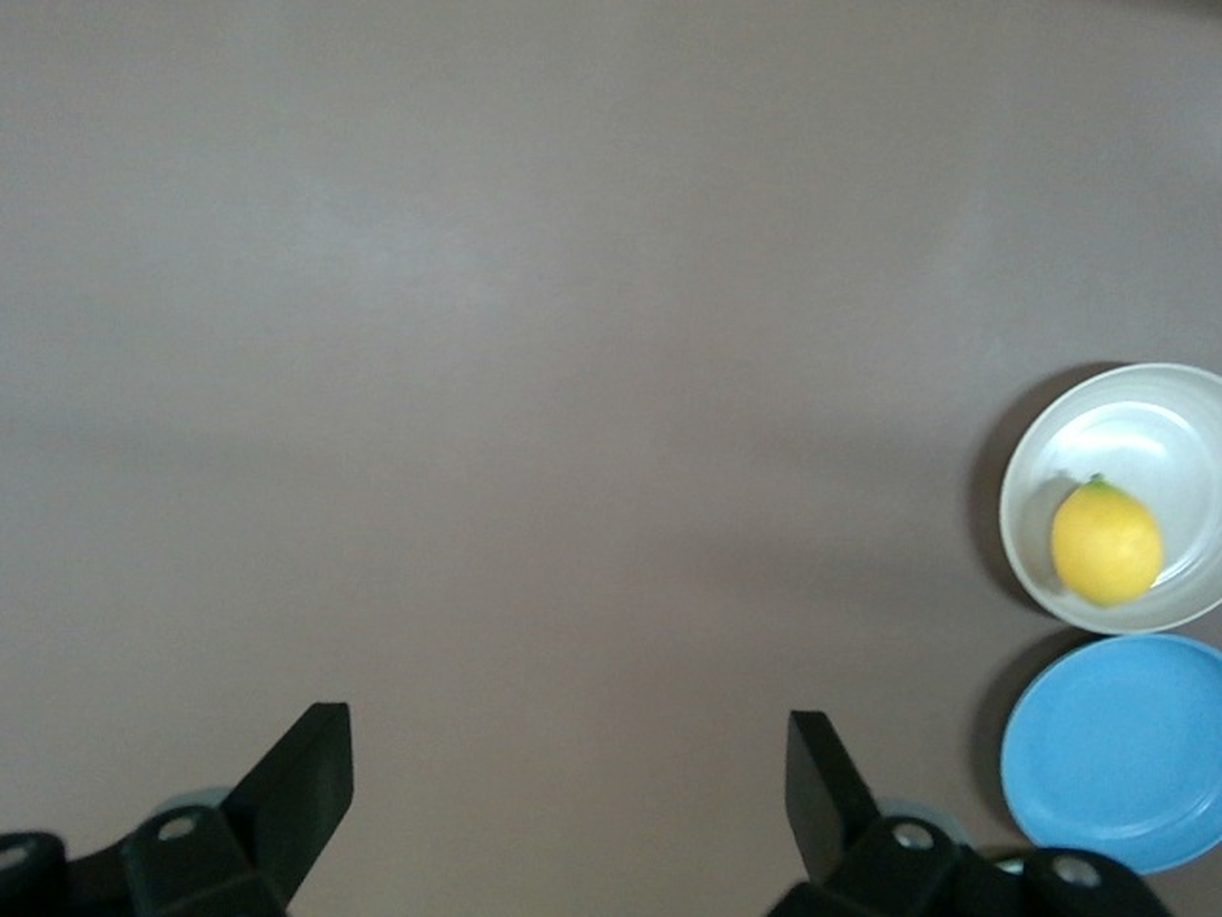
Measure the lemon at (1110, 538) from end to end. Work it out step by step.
Physical size ~ 7.5 cm
Endpoints: (1077, 595), (1134, 500)
Apparent size = sqrt((1134 - 1077)**2 + (595 - 500)**2) = 111 px
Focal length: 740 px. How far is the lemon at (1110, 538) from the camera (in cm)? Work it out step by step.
Depth = focal length * physical size / apparent size = 740 * 7.5 / 111 = 50.0 cm
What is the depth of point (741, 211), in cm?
52.4
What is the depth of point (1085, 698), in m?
0.571
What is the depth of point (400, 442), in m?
0.557
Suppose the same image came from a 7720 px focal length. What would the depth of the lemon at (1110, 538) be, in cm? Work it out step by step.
Depth = focal length * physical size / apparent size = 7720 * 7.5 / 111 = 521.6 cm
